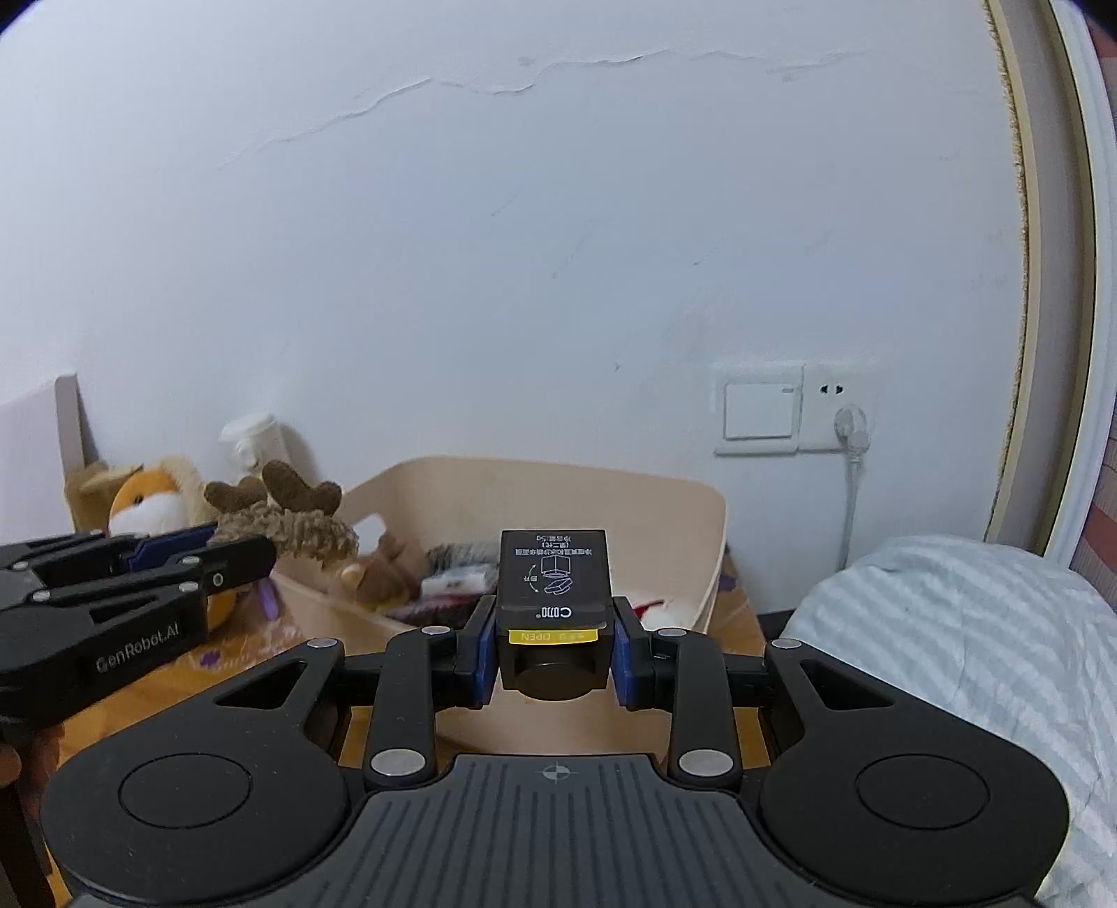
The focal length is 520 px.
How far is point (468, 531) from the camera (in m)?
0.48
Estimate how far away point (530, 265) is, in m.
0.42
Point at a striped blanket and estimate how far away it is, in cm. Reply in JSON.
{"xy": [978, 671], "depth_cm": 25.5}
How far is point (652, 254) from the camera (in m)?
0.41
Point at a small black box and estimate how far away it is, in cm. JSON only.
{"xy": [553, 594], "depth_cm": 12.4}
